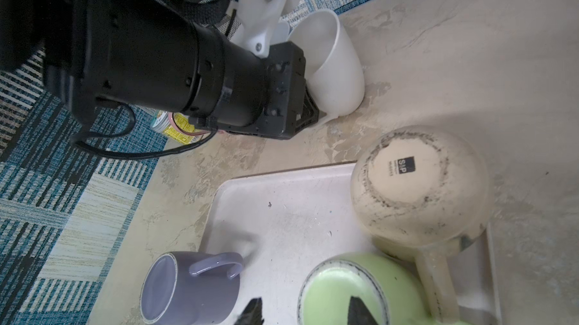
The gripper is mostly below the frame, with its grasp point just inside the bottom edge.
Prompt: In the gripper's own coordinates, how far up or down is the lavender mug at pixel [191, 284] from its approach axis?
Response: down: 11.9 cm

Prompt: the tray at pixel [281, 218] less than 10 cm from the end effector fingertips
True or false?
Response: false

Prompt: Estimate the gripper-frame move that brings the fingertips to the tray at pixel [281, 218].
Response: left: 3.0 cm; down: 8.5 cm; forward: 19.5 cm

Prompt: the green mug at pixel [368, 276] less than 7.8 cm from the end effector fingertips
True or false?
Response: true

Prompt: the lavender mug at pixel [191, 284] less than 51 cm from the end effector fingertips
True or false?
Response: true

